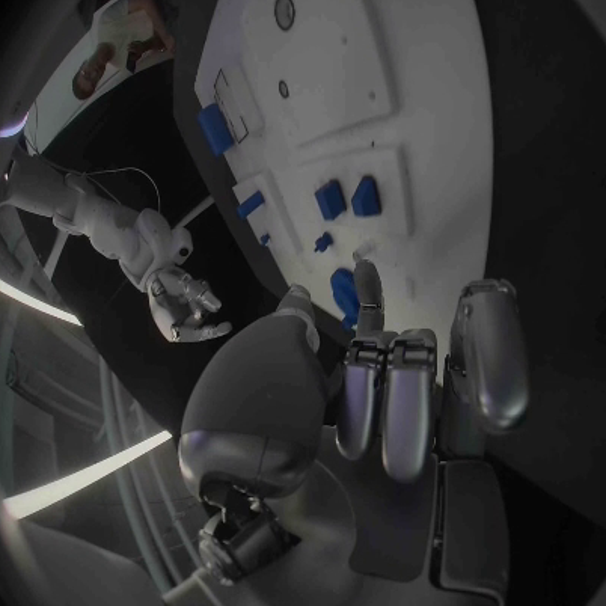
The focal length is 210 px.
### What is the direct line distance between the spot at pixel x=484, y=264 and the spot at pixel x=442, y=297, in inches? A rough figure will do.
2 inches

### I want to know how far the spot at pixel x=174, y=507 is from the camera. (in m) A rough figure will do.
1.87 meters

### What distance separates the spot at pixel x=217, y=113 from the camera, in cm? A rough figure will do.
24 centimeters

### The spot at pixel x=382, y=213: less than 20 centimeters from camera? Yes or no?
yes

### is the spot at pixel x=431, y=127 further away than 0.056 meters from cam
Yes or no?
yes

